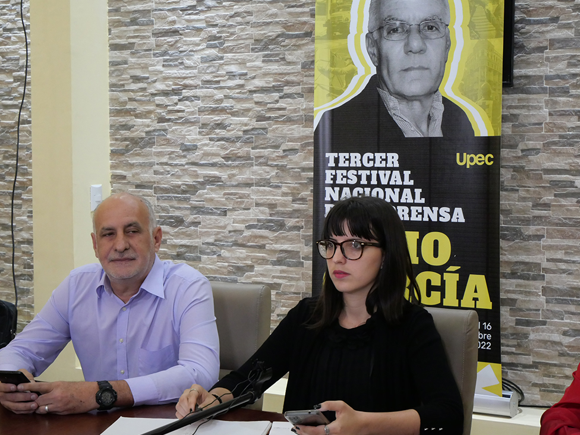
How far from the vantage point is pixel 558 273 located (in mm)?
3016

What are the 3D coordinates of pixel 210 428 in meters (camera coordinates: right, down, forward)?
(-0.18, 0.47, 1.29)

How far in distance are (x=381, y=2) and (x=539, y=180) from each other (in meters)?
1.23

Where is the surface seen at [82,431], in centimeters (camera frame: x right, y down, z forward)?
(-46, 48, 129)

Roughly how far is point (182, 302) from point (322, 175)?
1.38 m

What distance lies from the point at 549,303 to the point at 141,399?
7.65ft

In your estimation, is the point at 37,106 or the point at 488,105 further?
the point at 37,106

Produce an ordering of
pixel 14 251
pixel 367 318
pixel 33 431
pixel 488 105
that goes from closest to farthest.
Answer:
pixel 33 431 → pixel 367 318 → pixel 488 105 → pixel 14 251

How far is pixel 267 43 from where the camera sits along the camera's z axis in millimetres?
3538

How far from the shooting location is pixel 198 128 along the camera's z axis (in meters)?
3.72

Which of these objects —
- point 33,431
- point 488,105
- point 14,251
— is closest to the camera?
point 33,431

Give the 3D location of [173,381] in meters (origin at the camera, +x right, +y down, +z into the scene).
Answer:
(-0.32, 0.45, 1.58)

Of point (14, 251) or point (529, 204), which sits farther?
point (14, 251)

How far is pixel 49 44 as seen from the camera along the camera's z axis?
3511 mm

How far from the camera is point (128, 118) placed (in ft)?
12.7

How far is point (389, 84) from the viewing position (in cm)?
287

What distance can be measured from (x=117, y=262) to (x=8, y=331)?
947mm

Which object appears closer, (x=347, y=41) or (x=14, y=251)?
(x=347, y=41)

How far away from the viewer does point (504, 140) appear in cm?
310

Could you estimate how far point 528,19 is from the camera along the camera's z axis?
302cm

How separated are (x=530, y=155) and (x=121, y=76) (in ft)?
8.52

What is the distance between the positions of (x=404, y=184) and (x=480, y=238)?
1.47ft

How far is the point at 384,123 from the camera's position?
9.51 feet
